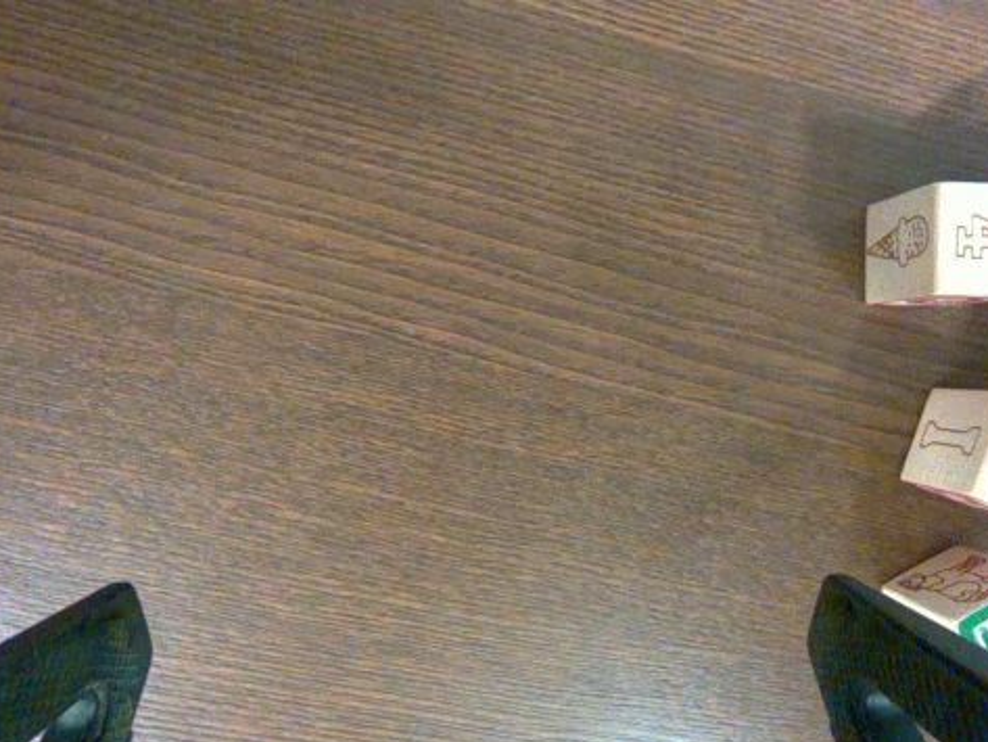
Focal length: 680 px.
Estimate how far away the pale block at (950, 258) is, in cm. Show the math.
True size: about 3.2 cm
Endpoints: (950, 182), (950, 302)
Size in pixels = 302 - 182 = 120 px
Distance = focal length * true size / size in pixels = 680 * 3.2 / 120 = 18.1 cm
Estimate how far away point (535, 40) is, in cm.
20.0
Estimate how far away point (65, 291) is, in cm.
18.9
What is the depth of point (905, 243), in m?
0.190
